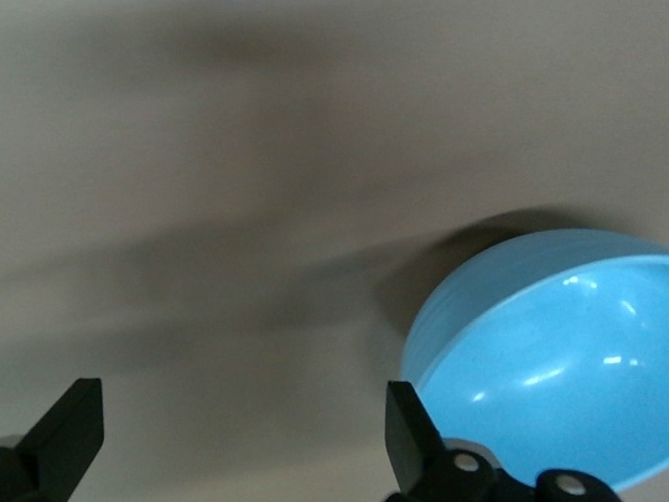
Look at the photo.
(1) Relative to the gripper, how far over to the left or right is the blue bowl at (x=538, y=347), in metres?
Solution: That's 0.132 metres right.
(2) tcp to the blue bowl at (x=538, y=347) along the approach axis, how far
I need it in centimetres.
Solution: 5.8 centimetres more.
